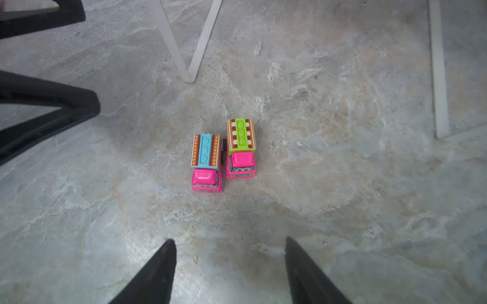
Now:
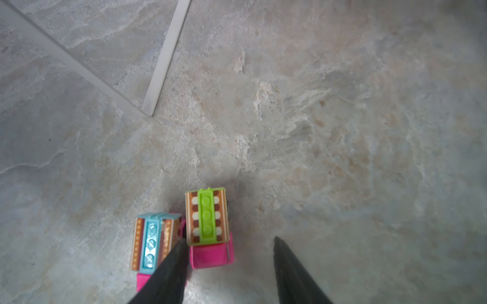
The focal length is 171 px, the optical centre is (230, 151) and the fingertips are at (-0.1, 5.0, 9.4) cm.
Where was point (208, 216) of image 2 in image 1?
[243, 133]
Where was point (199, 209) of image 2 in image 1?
[236, 129]
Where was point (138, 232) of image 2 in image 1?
[196, 143]
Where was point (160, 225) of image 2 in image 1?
[211, 138]
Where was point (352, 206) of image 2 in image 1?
[337, 143]
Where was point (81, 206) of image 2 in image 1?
[141, 142]
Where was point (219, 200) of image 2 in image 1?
[249, 124]
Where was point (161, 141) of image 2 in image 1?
[200, 100]
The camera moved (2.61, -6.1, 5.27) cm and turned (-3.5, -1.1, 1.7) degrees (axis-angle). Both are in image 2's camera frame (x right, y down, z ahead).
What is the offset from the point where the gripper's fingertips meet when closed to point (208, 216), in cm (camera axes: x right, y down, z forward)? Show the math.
Same point in image 1: (243, 133)
Lens distortion: small
Corrected for the turn = (243, 133) rotated by (3.5, 1.1, -1.7) degrees = (246, 122)
Shift in y = 122 - 216 = -94 px
Pixels from centre = 122 - 151 = -29 px
Depth = (focal length * move down - pixels from centre * move ahead) / shift = (171 * (-6.1) - (-29) * 5.27) / (-94) = (-1043.1 - (-152.83)) / (-94) = -890.27 / (-94) = 9.5 cm
Right of the camera ≈ -1.2 cm
Down from the camera ≈ 3.4 cm
From the fingertips = (right, down, depth) - fingertips = (-1.2, 3.4, 9.5) - (-0.1, 5.0, 9.4) = (-1.1, -1.6, 0.1) cm
Between the fingers? maybe
